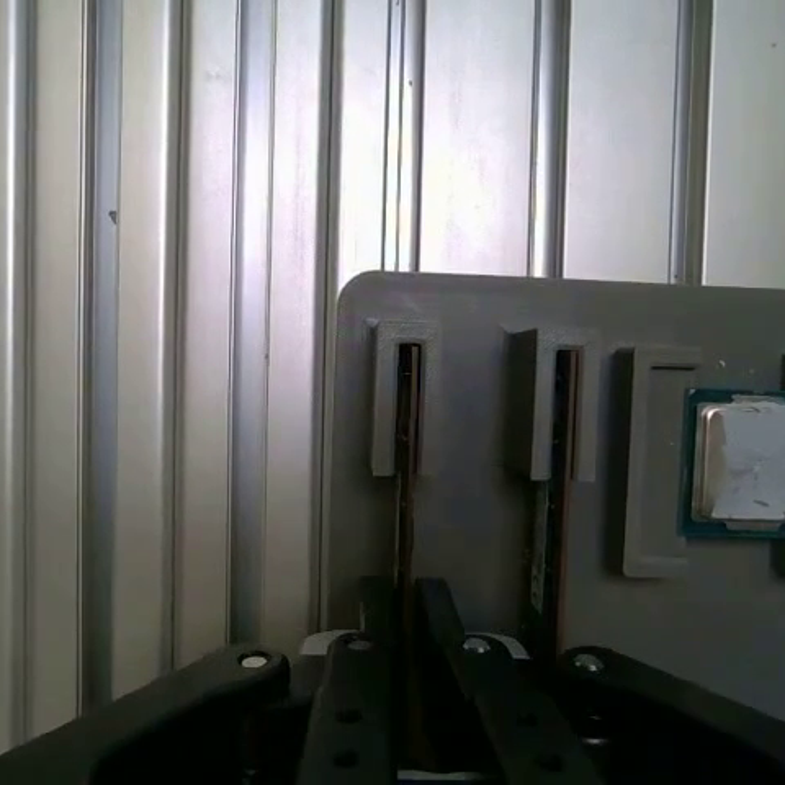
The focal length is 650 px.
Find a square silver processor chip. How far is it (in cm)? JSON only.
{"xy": [758, 445], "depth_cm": 15.8}
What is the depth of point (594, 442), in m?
0.148
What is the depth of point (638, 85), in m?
0.173
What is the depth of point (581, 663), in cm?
10.7
